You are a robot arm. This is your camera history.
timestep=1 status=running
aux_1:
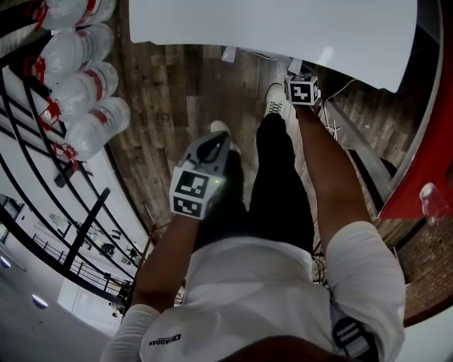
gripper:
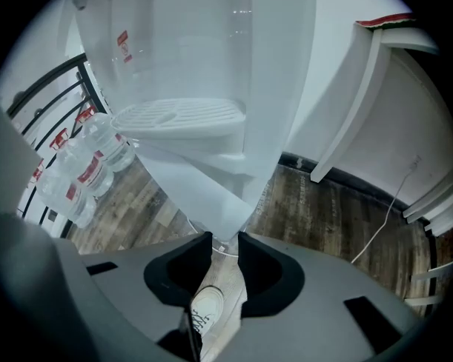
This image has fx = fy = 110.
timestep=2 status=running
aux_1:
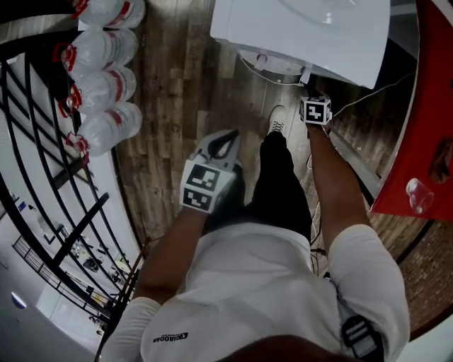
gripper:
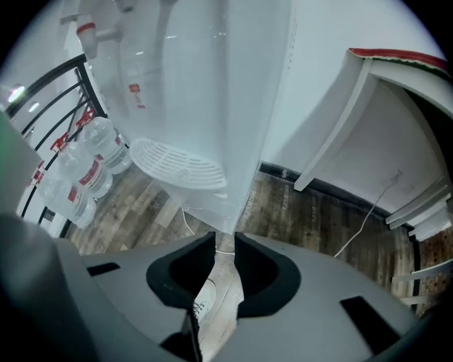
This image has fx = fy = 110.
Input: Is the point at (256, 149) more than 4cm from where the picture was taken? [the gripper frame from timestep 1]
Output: yes
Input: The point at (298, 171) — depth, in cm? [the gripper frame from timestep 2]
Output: approximately 57.5cm
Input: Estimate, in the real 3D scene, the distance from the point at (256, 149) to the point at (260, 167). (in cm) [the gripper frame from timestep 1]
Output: approximately 2.3cm
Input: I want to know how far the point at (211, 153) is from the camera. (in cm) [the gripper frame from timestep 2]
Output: approximately 14.7cm
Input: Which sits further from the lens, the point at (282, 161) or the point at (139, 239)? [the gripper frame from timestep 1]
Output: the point at (282, 161)
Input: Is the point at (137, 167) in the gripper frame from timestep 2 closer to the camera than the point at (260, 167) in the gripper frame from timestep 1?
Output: no
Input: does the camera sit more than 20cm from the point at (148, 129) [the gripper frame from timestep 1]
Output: no
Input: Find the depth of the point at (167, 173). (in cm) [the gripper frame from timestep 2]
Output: approximately 15.1cm
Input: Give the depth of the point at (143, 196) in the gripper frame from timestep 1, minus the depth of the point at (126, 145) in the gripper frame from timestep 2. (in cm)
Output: -17.4cm
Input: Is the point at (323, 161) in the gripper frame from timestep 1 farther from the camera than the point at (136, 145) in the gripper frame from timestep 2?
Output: yes
